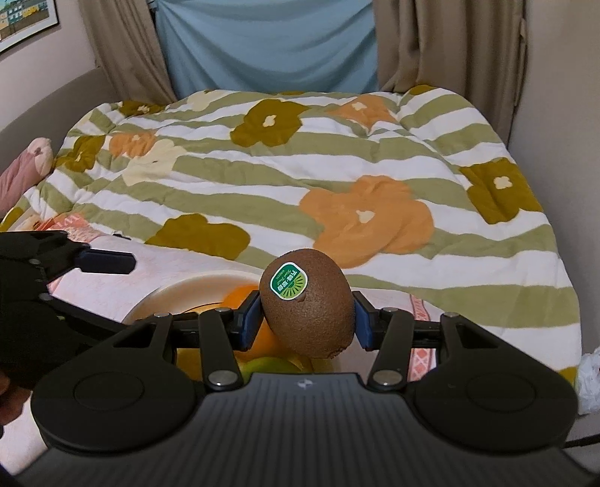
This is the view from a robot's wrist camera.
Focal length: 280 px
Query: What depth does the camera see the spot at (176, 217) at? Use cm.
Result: 65.5
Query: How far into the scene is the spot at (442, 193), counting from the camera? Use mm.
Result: 551
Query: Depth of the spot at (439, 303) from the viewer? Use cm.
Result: 42.0
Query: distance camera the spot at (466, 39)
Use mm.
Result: 717
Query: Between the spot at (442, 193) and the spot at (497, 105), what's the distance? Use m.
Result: 0.780
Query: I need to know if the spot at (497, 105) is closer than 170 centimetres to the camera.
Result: yes
